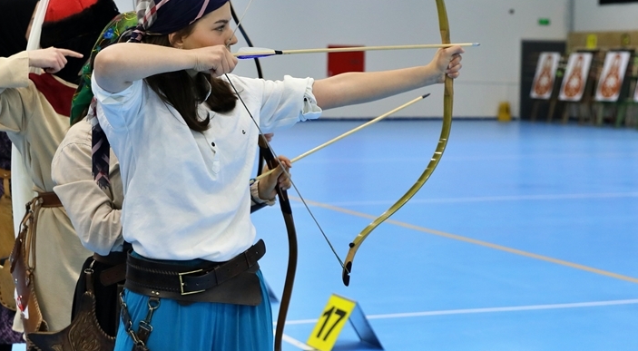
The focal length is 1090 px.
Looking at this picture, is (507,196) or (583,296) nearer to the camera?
(583,296)

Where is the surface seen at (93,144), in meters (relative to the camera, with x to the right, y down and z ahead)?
(-0.43, -0.06, 2.08)

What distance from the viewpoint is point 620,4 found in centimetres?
2102

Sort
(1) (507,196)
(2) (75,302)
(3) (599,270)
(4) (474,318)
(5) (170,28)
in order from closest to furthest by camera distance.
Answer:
1. (5) (170,28)
2. (2) (75,302)
3. (4) (474,318)
4. (3) (599,270)
5. (1) (507,196)

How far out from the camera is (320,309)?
5149 mm

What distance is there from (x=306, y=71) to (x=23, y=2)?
57.4 ft

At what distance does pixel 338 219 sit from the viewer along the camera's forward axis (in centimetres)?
806

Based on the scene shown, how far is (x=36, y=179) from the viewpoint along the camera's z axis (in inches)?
104

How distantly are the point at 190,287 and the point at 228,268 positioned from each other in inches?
3.1

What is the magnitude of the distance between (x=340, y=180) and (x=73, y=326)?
846cm

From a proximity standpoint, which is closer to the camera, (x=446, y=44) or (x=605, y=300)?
(x=446, y=44)

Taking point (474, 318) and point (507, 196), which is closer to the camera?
point (474, 318)

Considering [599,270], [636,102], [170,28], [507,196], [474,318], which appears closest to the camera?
[170,28]

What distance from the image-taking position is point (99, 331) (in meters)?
2.34

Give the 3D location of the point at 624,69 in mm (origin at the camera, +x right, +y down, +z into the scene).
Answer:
(5655, -1963, 20026)

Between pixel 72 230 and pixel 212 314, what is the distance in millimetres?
692

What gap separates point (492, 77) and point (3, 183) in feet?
64.3

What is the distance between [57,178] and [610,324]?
10.7 feet

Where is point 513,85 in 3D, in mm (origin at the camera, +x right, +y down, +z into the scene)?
(4027, -1863, 22471)

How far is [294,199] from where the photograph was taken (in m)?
9.52

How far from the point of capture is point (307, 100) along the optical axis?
86.8 inches

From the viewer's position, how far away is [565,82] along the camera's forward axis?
70.1ft

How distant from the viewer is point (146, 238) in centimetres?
195
